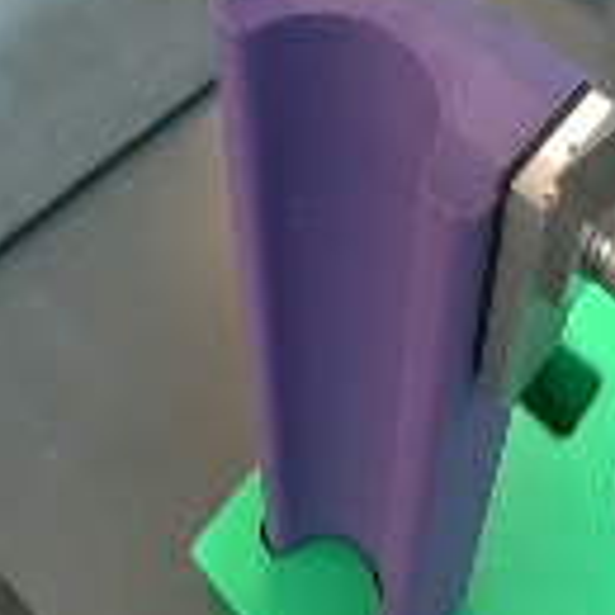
<question>Looking at this photo, is the surface at 281,106 or the surface at 158,139 farther from where the picture was taken?
(a) the surface at 158,139
(b) the surface at 281,106</question>
<answer>(a)</answer>
<question>Which of the surface at 82,172 and the surface at 603,248 is the camera farther from?
(a) the surface at 603,248
(b) the surface at 82,172</question>
<answer>(b)</answer>
<question>More than 0.5 m between the camera and the surface at 73,560?
(a) Yes
(b) No</question>
<answer>(b)</answer>
<question>Next, the distance between the surface at 158,139 and the surface at 82,172.
(a) 0.206 m
(b) 0.042 m
(c) 0.072 m
(d) 0.121 m</question>
<answer>(b)</answer>
<question>What's the depth of the surface at 210,267 in this frame?
(a) 0.038 m
(b) 0.363 m
(c) 0.081 m
(d) 0.171 m</question>
<answer>(b)</answer>
<question>I want to know how far the surface at 503,243 is from the camera.
(a) 0.066 m
(b) 0.112 m</question>
<answer>(b)</answer>
<question>How distant is the surface at 73,560 from the surface at 603,248?
(a) 1.184 m
(b) 0.539 m
(c) 0.246 m
(d) 2.597 m</question>
<answer>(c)</answer>
